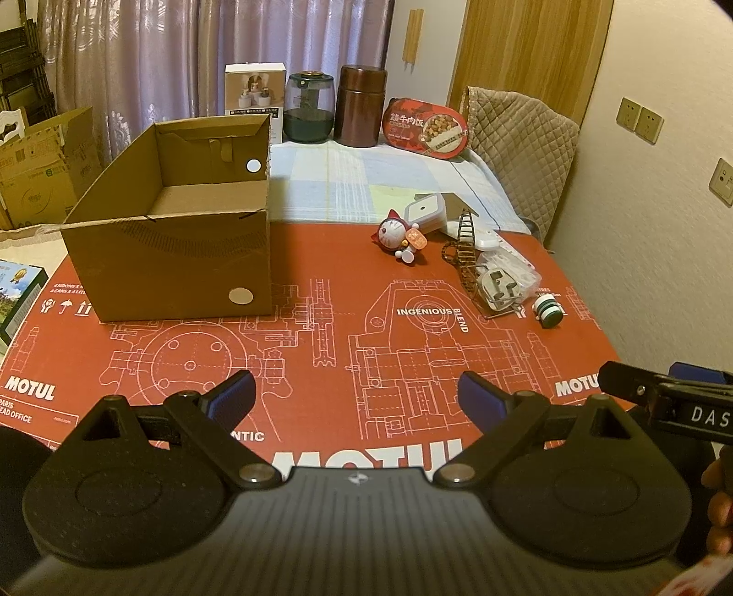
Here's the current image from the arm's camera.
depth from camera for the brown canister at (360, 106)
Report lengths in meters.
0.69 m
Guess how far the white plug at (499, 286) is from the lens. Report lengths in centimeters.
39 cm
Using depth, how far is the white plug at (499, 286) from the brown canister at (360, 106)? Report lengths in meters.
0.54 m
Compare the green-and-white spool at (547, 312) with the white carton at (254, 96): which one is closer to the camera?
the green-and-white spool
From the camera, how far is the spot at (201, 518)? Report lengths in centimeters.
4 cm
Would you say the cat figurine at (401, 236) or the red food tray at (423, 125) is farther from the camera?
the red food tray
